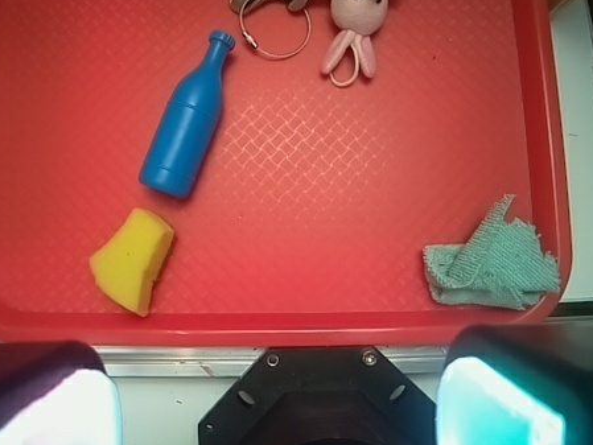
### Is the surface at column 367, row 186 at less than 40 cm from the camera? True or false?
True

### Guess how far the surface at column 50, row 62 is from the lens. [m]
0.298 m

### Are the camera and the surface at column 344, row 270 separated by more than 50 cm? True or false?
False

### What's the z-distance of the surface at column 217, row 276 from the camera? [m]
0.294 m

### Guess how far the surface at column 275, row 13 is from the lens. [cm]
30.7 cm

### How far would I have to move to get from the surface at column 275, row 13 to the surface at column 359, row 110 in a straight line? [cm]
9.3 cm

